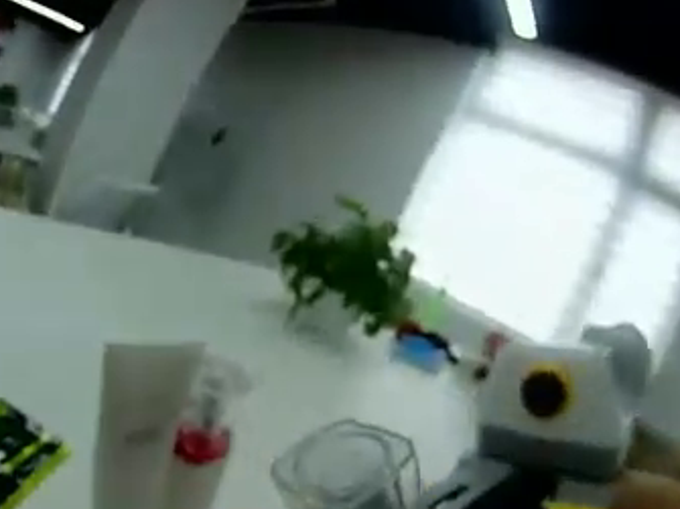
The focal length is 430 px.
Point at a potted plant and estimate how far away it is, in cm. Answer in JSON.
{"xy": [344, 274], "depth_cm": 99.6}
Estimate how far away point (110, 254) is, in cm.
84.3
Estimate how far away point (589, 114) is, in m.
2.223
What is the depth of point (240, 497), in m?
0.367
